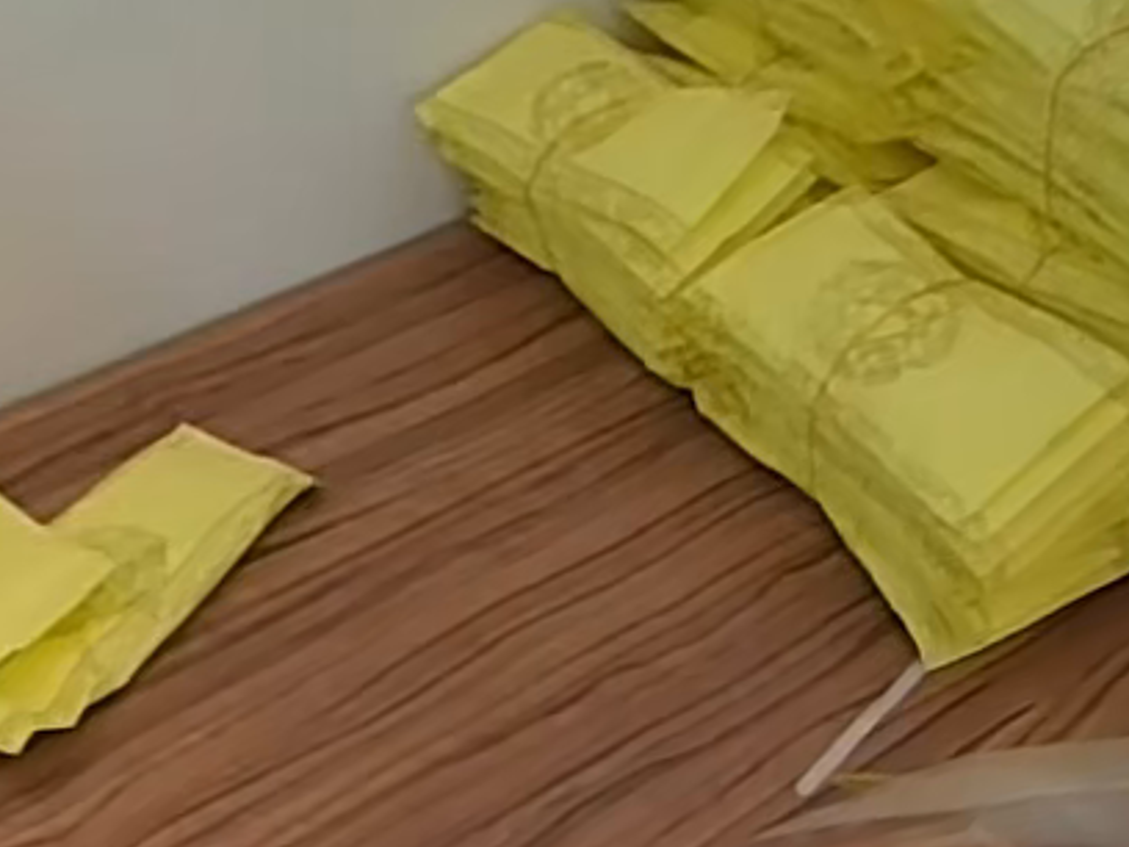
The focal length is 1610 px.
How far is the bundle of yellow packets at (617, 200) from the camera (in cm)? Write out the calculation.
Edge pixels: (417, 108), (820, 183)
Physical size: about 18.2 cm
Apparent size = sqrt((820 - 417)^2 + (183 - 108)^2) = 410 px
Distance = focal length * physical size / apparent size = 1610 * 18.2 / 410 = 71.5 cm
